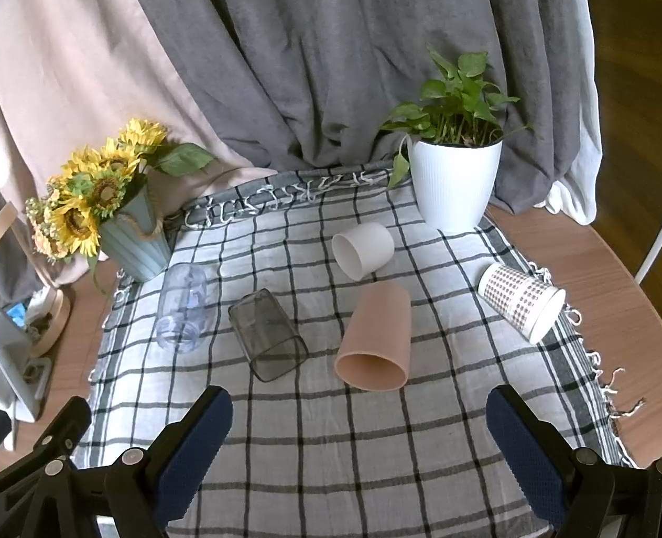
please estimate depth for the spot at pixel (333, 43) Approximately 38.4 cm
Tell me the distance between the spot at pixel (529, 434) and the spot at pixel (146, 125). Approximately 61.8 cm
Give the depth of the spot at pixel (166, 200) relative to the camera. Approximately 58.2 cm
Which is nearer to the camera, would you say: the spot at pixel (225, 293) or the spot at pixel (490, 528)? The spot at pixel (490, 528)
Please tell me the depth of the spot at pixel (251, 472) as seen from the camera. Approximately 28.3 cm
How far is the spot at pixel (146, 125) from where the picture was taken? Approximately 45.6 cm
What is the distance between the camera and the spot at pixel (529, 434)? Approximately 6.8 cm
